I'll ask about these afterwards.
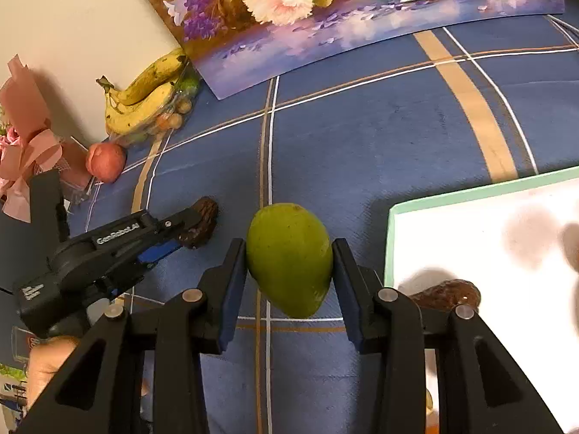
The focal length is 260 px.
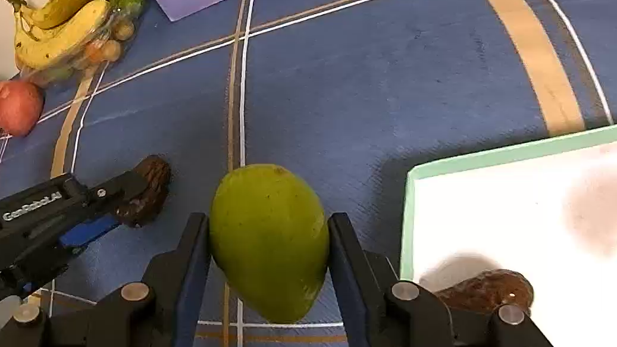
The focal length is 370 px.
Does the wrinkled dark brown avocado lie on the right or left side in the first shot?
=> right
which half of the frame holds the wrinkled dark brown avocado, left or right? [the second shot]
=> right
